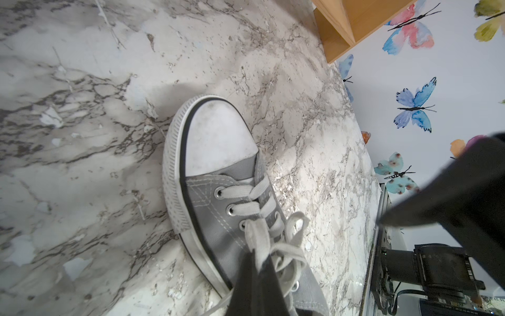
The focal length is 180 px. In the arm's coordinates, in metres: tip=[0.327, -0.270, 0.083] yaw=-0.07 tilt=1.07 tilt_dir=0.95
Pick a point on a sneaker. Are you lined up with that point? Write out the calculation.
Sneaker: at (228, 220)
Where the gripper would land if it went straight down: (213, 255)
Offset right in the picture ~ 0.008 m
Offset up in the picture ~ 0.023 m
Picture right, in the arm's axes = (cos(yaw), sin(yaw)) = (cos(-0.07), sin(-0.07)) = (0.998, -0.070)
Picture up, in the arm's axes = (-sin(yaw), cos(yaw)) = (0.070, 0.998)
Move = offset right * picture right + offset up * picture up = 0.008 * (0.998, -0.070) + 0.023 * (0.070, 0.998) = (0.010, 0.022) m
Goal = tip + move = (0.327, -0.270) + (0.010, 0.022) = (0.337, -0.248) m
Length of the move = sqrt(0.010**2 + 0.022**2) = 0.024 m
Lined up (within 0.02 m)? 0.024 >= 0.02, so no
